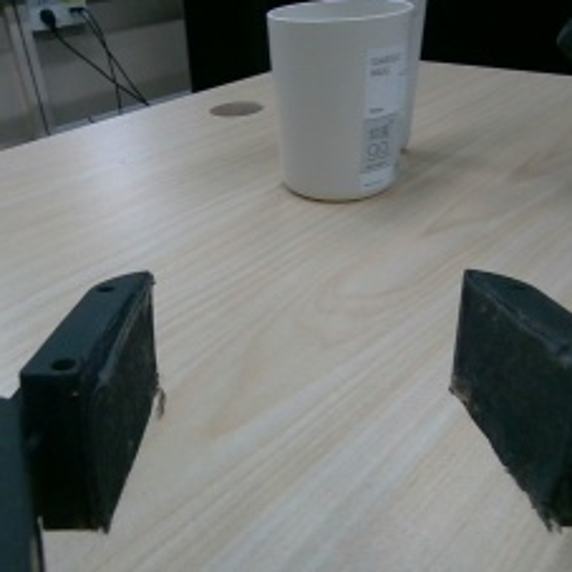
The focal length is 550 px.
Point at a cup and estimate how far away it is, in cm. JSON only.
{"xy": [341, 36], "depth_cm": 25.7}
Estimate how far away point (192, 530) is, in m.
0.14
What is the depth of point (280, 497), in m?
0.15
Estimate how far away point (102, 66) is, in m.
1.60
